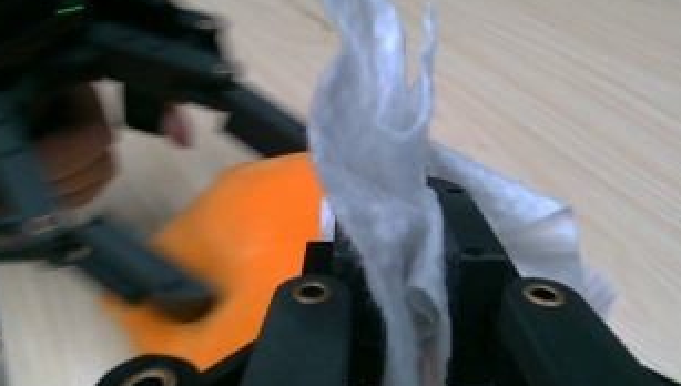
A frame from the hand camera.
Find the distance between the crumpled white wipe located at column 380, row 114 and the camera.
It's 83 millimeters away.
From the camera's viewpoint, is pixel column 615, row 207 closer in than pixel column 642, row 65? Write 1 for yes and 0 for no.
1
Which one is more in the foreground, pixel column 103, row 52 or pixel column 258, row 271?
Looks like pixel column 258, row 271.
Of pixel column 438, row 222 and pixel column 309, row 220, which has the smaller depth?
That's pixel column 438, row 222.
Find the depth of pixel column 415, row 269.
Around 80 millimeters.
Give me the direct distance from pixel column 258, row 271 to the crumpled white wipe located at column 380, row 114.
Somewhere around 56 millimeters.
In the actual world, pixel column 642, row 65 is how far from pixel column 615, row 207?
Straight line: 143 millimeters.
